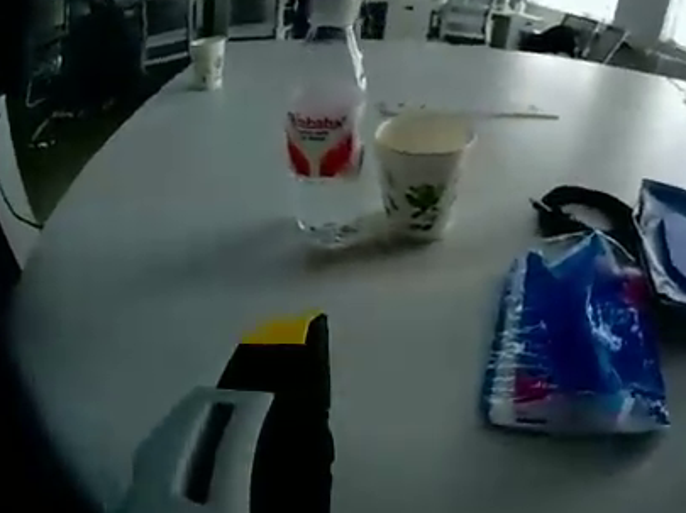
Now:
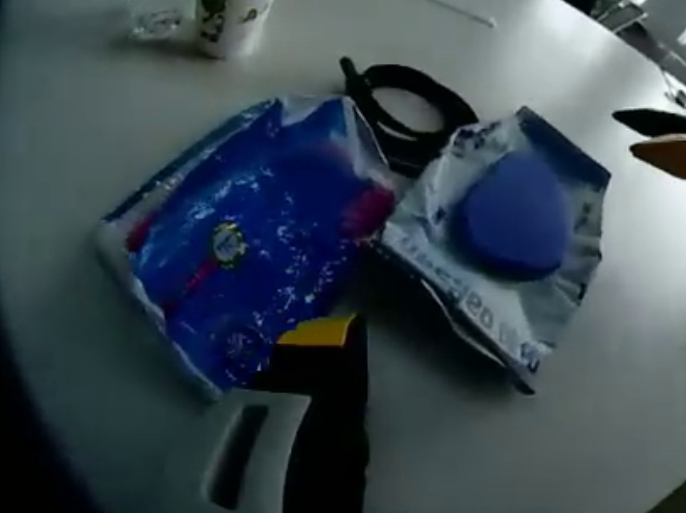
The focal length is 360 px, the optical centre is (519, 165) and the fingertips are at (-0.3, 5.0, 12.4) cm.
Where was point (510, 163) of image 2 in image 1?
[668, 223]
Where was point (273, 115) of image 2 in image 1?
[533, 265]
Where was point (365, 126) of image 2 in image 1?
[614, 243]
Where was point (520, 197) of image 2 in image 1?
out of view
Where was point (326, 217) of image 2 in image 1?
[618, 309]
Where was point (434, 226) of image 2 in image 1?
[671, 282]
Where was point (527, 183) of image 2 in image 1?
[684, 231]
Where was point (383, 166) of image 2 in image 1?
[631, 262]
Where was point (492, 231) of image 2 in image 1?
out of view
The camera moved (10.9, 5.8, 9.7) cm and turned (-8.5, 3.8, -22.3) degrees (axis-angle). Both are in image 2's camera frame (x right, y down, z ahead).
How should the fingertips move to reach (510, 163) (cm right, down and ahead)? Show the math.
Match in image 1: (668, 223)
Lens distortion: too large to triangulate
Depth ~ 25.3 cm
Right of the camera = (x - centre x) * depth / focal length = (510 - 519) * 25.3 / 360 = -0.6 cm
Down from the camera = (y - centre y) * depth / focal length = (163 - 165) * 25.3 / 360 = -0.1 cm
Offset = (right, down, depth) - fingertips = (-0.6, -0.1, 25.3) - (-0.3, 5.0, 12.4) = (-0.3, -5.1, 12.9) cm
Between the fingers? no
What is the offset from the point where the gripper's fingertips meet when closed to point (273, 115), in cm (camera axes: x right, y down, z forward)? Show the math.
Match in image 1: (533, 265)
Lens distortion: too large to triangulate
Depth ~ 15.9 cm
Right of the camera ~ -13.2 cm
Down from the camera ~ -2.6 cm
Offset = (right, down, depth) - fingertips = (-13.2, -2.6, 15.9) - (-0.3, 5.0, 12.4) = (-12.9, -7.6, 3.5) cm
Between the fingers? no
